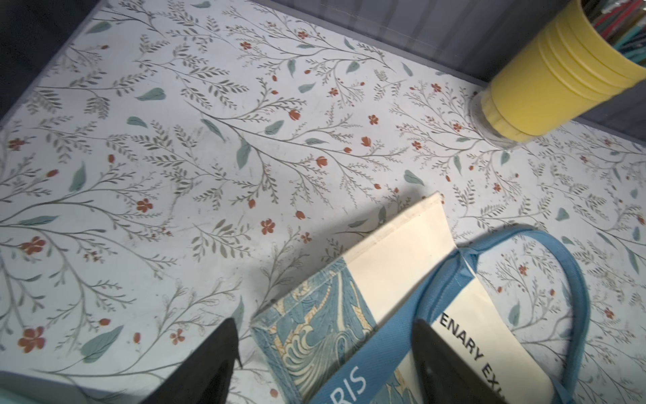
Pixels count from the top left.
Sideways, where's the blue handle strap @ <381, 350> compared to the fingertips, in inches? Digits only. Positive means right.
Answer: 2.2
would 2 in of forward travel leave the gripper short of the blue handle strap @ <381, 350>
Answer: Yes.
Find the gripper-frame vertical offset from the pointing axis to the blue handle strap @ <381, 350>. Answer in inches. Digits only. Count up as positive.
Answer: -5.0
